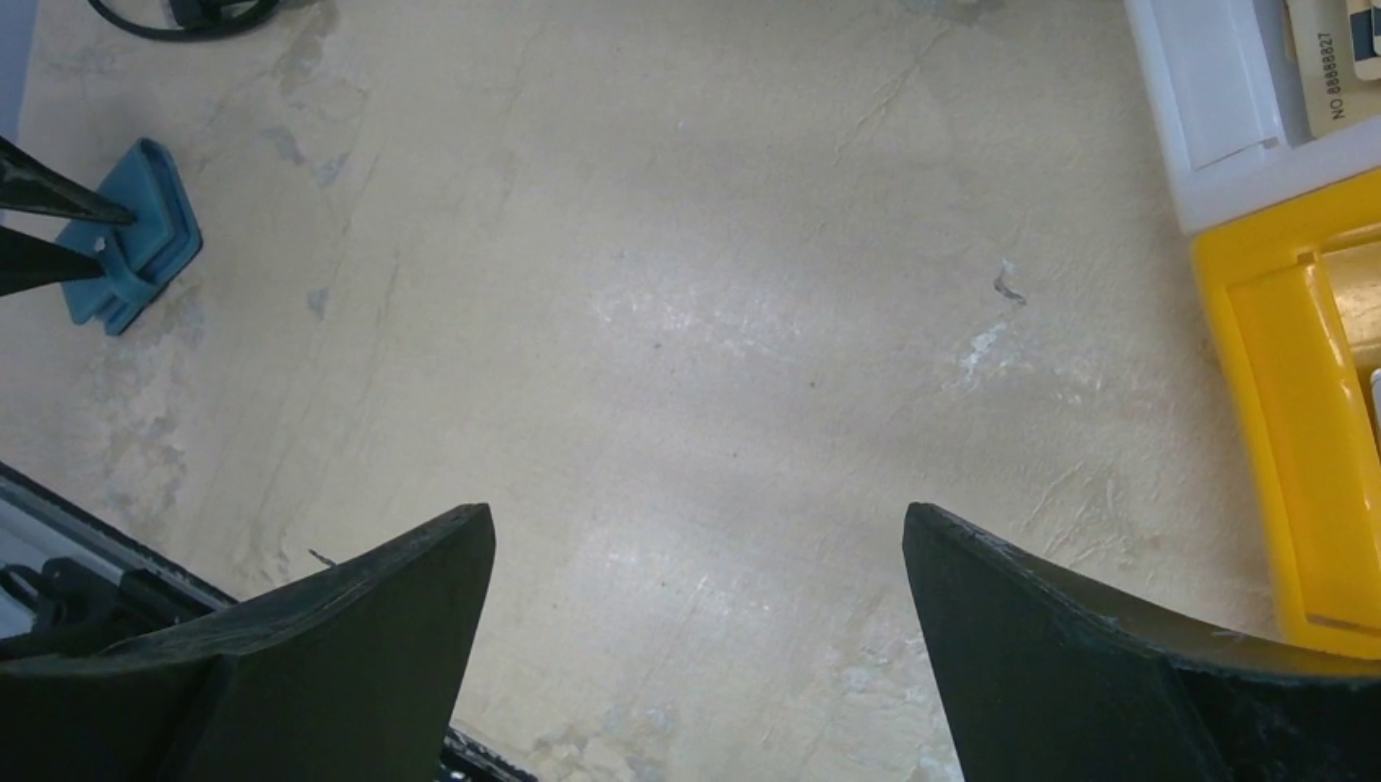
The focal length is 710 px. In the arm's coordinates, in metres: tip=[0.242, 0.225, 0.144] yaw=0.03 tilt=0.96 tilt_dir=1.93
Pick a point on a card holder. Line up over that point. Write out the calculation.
Card holder: at (139, 237)
Going straight down, the gripper lands at: (844, 495)
Error right in the image ≈ -0.411 m
Error up in the image ≈ 0.143 m
Image right, in the arm's axes = (cos(yaw), sin(yaw)) = (cos(0.03), sin(0.03)) = (1.000, 0.030)
Image up, in the arm's axes = (-sin(yaw), cos(yaw)) = (-0.030, 1.000)
Move = error right × image right + error up × image up = -0.411 × (1.000, 0.030) + 0.143 × (-0.030, 1.000) = (-0.415, 0.131) m
New position = tip + move = (0.242, 0.225) + (-0.415, 0.131) = (-0.173, 0.356) m
Distance to move = √((-0.415)² + 0.131²) = 0.435 m
Lined up before the move (within 0.02 m)? 0.435 ≥ 0.02, so no
